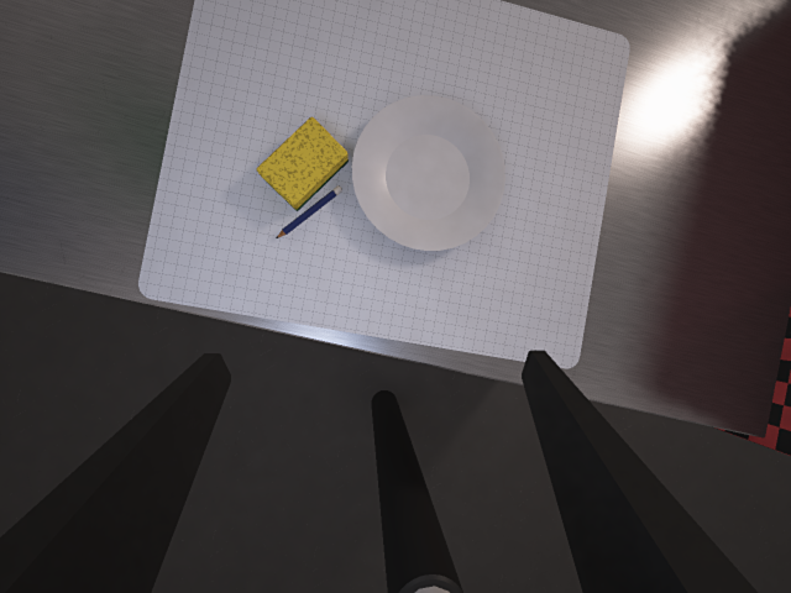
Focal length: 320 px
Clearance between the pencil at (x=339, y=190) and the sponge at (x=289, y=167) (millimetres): 6
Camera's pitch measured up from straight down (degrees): 6
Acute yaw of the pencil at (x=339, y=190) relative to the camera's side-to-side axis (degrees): 40
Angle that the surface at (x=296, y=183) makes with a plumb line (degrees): 90
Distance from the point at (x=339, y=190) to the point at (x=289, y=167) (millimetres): 57
